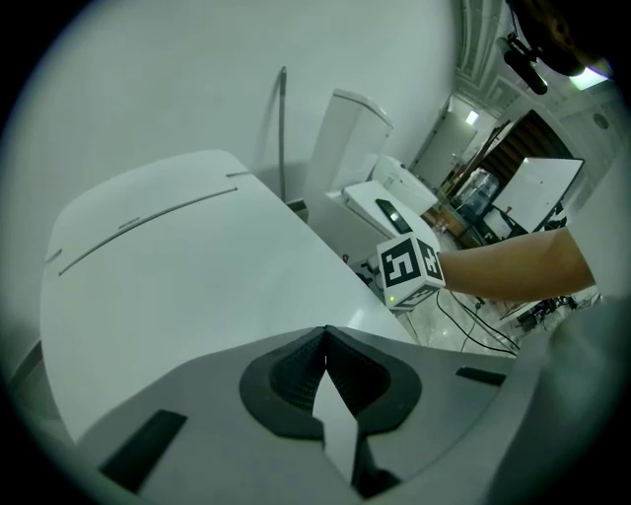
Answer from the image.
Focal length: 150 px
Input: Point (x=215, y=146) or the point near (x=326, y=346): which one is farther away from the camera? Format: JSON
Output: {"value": "point (x=215, y=146)"}
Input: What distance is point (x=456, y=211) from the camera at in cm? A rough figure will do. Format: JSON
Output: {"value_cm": 232}
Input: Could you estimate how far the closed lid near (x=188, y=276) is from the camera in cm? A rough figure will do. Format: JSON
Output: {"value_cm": 12}
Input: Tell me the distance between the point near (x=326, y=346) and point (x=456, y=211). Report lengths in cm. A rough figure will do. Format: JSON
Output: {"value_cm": 363}
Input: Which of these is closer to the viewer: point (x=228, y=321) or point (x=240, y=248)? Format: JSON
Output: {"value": "point (x=228, y=321)"}
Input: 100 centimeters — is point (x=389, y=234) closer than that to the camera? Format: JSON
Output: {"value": true}
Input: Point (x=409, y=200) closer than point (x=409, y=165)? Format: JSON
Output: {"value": true}
